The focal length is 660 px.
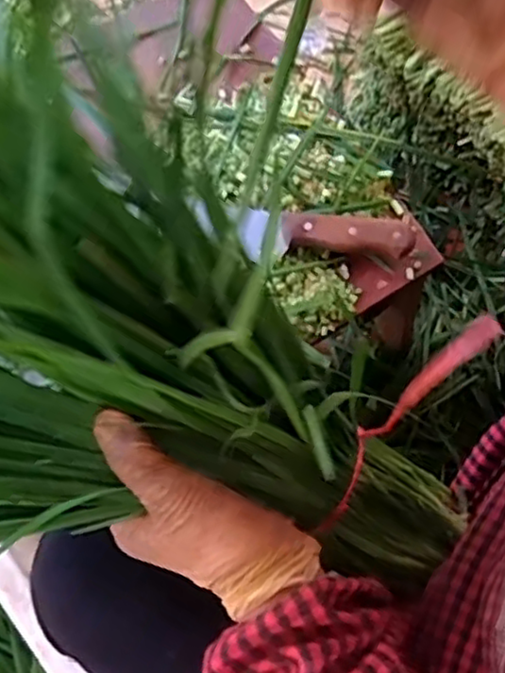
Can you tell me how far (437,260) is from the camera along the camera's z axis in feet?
1.978

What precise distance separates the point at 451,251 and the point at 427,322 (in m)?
0.164

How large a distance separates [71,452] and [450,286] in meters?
0.621

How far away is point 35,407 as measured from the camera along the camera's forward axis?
1.178 feet

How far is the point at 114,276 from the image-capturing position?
32.2 cm

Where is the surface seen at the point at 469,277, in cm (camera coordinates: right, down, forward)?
(29.1, -7.8, 85.0)

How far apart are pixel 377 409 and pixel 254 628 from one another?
0.484 m

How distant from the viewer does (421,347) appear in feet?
2.654

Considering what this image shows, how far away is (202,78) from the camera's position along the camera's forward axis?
2.291 ft

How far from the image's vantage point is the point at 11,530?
0.329m

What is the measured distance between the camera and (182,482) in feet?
1.124

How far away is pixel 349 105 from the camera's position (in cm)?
98.4

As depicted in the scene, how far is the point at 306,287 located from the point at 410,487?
0.219 metres

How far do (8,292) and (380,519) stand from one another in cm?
27.8

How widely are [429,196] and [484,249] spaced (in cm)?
11.1

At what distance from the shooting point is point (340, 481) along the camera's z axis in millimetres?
411

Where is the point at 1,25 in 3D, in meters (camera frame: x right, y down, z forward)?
(-0.392, -0.497, 1.140)

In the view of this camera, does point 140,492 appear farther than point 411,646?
No

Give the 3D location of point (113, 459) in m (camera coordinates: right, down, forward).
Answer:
(-0.067, 0.062, 0.345)
